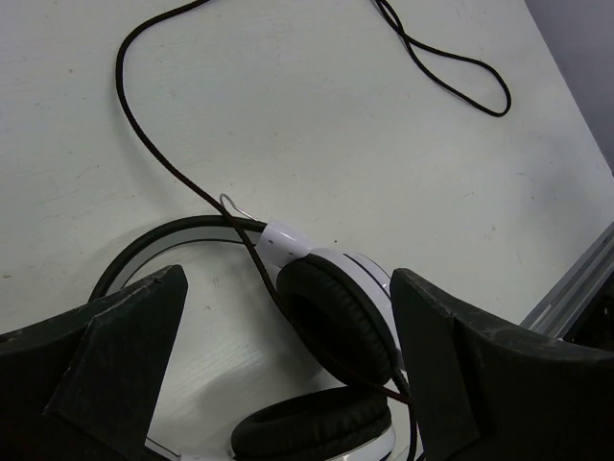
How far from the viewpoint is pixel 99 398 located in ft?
0.291

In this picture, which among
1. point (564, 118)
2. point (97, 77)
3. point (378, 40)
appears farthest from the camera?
point (564, 118)

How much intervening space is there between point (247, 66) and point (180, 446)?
302 mm

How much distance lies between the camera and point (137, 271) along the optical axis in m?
0.256

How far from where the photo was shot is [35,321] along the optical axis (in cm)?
22.5

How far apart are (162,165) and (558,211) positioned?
508 millimetres

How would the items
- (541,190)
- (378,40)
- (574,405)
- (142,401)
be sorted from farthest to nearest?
1. (541,190)
2. (378,40)
3. (142,401)
4. (574,405)

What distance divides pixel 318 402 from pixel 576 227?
0.485 meters

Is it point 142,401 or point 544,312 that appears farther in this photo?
point 544,312

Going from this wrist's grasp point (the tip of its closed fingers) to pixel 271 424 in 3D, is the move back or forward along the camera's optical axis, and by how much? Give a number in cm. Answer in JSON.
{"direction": "forward", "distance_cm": 5.9}

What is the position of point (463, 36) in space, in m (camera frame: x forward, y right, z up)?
(0.497, 0.219, 0.264)

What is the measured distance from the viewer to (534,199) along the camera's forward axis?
0.488 metres

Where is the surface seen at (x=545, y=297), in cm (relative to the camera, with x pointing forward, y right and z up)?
(45.2, 29.8, -7.7)

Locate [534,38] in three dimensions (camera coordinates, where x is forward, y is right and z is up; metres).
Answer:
(0.585, 0.369, 0.306)

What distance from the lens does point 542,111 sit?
1.791ft

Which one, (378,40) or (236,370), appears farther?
(378,40)

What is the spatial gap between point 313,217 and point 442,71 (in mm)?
280

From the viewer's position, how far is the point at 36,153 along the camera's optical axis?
9.59 inches

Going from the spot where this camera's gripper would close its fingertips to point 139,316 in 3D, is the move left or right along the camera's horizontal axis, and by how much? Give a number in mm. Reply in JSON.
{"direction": "left", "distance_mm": 42}

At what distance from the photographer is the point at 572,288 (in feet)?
1.576

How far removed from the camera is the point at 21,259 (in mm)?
228

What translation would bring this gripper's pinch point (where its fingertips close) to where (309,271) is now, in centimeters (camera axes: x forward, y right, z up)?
(8.8, 1.1, -0.7)

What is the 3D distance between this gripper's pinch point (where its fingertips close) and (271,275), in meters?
0.130

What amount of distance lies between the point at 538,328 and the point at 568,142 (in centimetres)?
30.6

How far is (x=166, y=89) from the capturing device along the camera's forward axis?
293 mm

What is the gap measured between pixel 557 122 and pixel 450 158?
0.872 ft

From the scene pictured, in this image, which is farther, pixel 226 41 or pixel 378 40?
pixel 378 40
